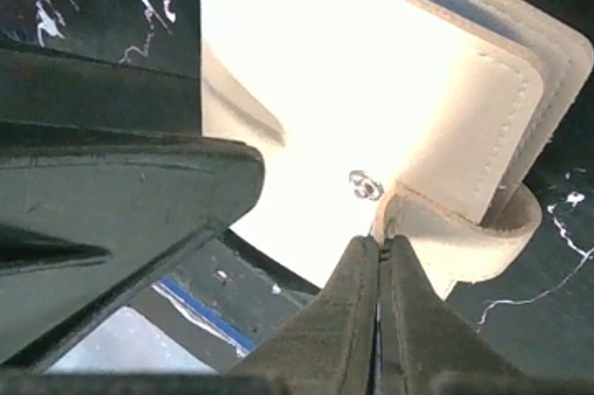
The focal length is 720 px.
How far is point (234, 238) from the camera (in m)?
0.264
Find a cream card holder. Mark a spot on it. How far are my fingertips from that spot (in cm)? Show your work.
Where the fingertips would meet: at (379, 246), depth ≈ 14.9 cm
Cream card holder: at (394, 80), depth ≈ 13.1 cm
Ahead = object depth − fingertip depth = 13.1 − 14.9 = -1.8 cm
Right of the fingertips ≈ 0.3 cm
Down from the fingertips ≈ -3.3 cm
Straight-line distance = √(ahead² + right² + down²) = √((-1.8)² + 0.3² + (-3.3)²) = 3.8 cm
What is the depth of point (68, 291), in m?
0.136
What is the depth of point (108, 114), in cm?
18.3
